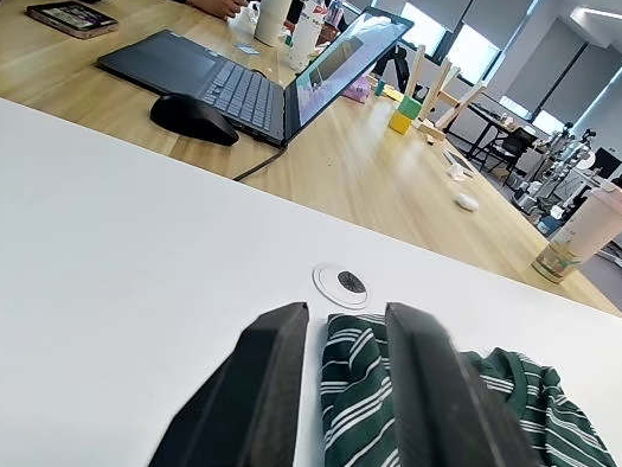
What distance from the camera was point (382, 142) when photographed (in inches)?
32.80

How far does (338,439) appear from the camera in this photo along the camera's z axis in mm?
186

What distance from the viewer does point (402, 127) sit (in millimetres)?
997

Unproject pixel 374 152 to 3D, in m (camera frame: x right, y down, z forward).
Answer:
(0.133, -0.165, 0.753)

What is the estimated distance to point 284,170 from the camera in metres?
0.487

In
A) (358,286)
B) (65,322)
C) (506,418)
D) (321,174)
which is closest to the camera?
(506,418)

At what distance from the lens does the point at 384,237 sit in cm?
43.1

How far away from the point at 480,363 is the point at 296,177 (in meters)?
0.313

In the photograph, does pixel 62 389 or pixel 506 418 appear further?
pixel 62 389

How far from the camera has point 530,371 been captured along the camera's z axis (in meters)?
0.299

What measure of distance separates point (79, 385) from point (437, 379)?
0.178 metres

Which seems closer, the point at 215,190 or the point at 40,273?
the point at 40,273

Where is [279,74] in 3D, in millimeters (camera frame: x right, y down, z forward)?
(-71, -361, 881)

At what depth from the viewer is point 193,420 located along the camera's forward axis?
0.058 m

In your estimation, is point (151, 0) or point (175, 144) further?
point (151, 0)

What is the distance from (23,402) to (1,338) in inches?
1.44

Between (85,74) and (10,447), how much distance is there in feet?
1.409

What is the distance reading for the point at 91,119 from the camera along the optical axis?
381 millimetres

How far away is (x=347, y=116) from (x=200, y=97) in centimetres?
42.8

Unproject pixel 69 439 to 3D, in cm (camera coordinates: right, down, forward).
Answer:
(-10.3, 8.8, 15.2)

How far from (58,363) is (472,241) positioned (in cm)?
57.7

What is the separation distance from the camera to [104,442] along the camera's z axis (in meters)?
0.155

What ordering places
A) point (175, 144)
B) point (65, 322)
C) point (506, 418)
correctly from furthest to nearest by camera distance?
point (175, 144) → point (65, 322) → point (506, 418)
